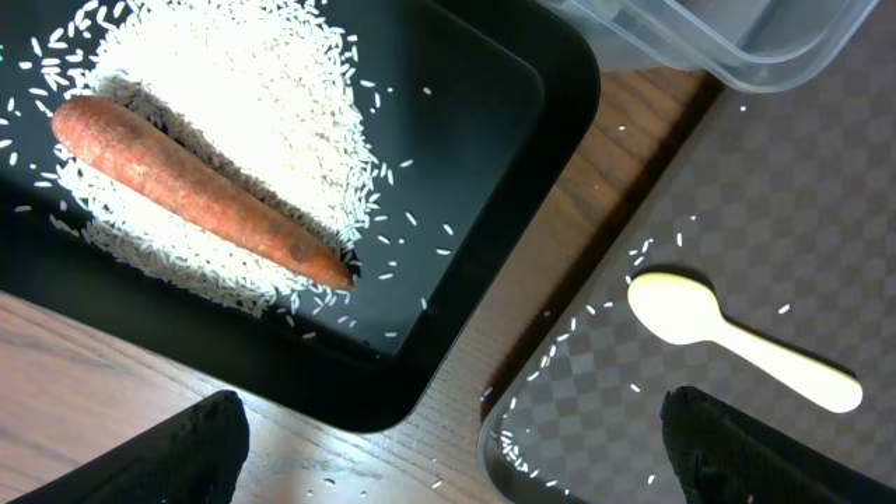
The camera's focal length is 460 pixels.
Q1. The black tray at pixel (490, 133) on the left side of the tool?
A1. No.

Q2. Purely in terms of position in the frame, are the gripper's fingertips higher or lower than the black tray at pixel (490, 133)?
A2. In the frame, the gripper's fingertips appear lower than the black tray at pixel (490, 133).

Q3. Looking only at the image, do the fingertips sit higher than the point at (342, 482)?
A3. Yes.

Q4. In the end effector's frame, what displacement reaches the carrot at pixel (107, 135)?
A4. My fingers reach the carrot once I move 12.8 cm to the left, 3.8 cm up and 9.9 cm forward.

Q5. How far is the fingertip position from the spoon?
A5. The spoon lies roughly 18.3 cm from the fingertips.

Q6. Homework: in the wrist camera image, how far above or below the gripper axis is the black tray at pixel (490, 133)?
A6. Measured in the wrist cam image, the black tray at pixel (490, 133)'s vertical distance from the end effector's aim line is 3.0 cm up.

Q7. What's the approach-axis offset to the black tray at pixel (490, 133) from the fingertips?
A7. Along the tool axis, the black tray at pixel (490, 133) sits beyond the tool tip by 13.8 cm.

